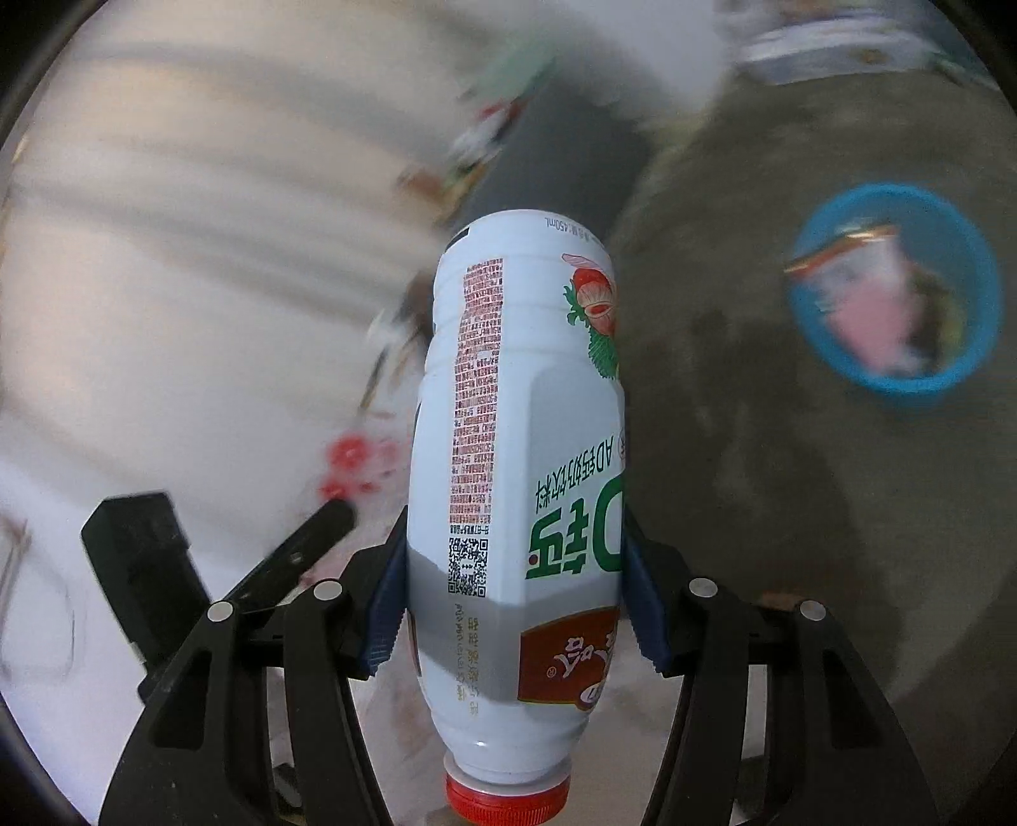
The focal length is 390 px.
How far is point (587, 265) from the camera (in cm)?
11.8
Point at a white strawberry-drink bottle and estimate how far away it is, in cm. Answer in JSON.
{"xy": [513, 532], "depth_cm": 9.2}
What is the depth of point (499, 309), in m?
0.11
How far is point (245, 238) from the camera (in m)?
0.81
